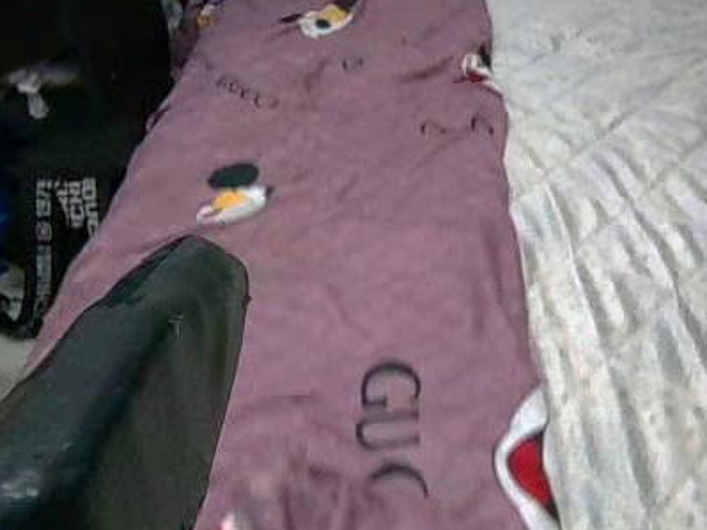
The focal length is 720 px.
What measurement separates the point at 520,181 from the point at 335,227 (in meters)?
0.200

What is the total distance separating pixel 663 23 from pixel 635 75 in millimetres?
187

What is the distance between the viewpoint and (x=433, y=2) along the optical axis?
109.4cm

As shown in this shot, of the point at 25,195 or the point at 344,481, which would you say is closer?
the point at 344,481

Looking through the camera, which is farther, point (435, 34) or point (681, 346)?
point (435, 34)

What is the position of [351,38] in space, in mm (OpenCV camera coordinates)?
(-1, -325, 1035)

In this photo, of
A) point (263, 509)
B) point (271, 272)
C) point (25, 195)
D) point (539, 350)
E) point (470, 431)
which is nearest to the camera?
point (263, 509)

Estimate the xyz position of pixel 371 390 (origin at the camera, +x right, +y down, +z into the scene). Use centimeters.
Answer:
(1.3, 8.8, 51.2)

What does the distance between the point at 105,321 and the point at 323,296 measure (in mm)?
527

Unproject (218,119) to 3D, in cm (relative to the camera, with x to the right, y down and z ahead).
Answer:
(-16.3, -17.9, 90.7)

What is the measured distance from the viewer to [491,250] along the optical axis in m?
0.610

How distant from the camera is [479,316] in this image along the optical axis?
0.547 m

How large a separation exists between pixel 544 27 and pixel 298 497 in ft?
2.816

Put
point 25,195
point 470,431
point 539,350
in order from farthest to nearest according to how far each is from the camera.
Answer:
point 25,195 → point 539,350 → point 470,431

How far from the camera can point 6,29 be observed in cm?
107.1

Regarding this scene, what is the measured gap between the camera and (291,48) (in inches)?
40.58

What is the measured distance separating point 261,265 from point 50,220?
63.5 centimetres

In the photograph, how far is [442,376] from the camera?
1.671 ft

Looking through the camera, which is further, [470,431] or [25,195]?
[25,195]

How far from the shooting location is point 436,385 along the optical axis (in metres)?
0.504

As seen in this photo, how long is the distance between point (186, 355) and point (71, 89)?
46.03 inches

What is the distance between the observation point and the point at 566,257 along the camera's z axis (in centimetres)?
62.5

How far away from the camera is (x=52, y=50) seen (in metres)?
1.090
